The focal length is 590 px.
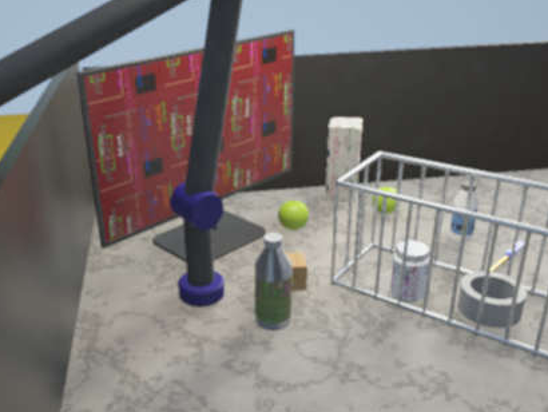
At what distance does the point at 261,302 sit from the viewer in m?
1.008

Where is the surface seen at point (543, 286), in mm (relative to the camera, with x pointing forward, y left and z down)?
(1164, -504, 152)

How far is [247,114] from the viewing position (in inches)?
51.02

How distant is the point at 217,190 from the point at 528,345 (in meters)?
0.666

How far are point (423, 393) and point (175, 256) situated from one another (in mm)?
578

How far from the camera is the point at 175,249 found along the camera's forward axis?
4.129 ft

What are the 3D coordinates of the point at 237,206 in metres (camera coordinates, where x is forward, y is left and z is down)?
(1.479, 0.093, 0.001)

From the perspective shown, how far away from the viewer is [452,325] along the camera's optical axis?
3.420 feet

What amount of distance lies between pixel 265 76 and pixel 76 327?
659mm

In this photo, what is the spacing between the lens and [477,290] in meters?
1.118

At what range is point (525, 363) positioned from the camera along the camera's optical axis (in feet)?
3.162

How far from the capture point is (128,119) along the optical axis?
106.7 cm

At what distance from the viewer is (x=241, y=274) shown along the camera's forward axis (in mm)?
1188

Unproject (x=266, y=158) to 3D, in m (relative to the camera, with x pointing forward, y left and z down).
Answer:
(1.386, 0.019, -0.111)

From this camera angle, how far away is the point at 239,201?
1.508 meters
